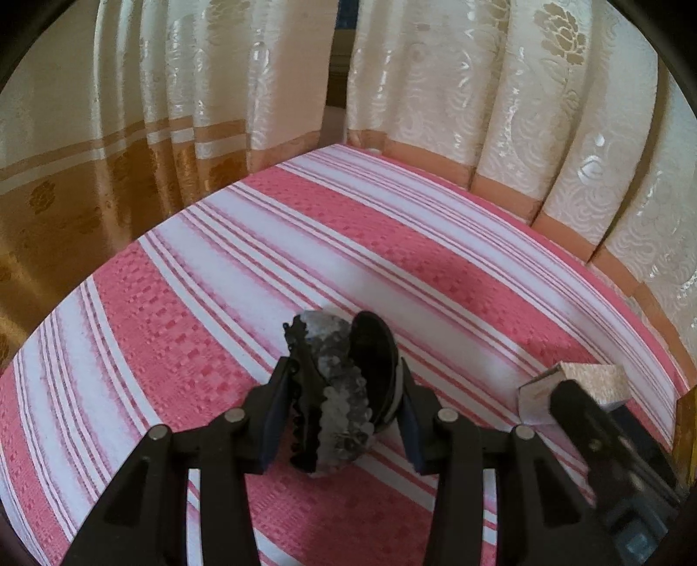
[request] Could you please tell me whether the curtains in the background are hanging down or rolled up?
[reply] The curtains are hanging down.
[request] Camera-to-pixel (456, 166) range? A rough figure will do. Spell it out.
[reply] Twenty-eight centimetres.
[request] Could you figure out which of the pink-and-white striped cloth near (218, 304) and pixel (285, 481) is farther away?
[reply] The pink-and-white striped cloth near (218, 304).
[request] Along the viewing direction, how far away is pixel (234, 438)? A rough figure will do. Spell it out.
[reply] Seven centimetres.
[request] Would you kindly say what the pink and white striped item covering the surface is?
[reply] It looks like a striped tablecloth.
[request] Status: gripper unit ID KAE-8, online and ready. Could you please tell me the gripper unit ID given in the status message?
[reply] KAE-8
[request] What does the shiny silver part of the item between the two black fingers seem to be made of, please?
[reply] Silver sequins
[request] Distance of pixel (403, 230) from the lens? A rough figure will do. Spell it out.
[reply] Twenty-one centimetres.
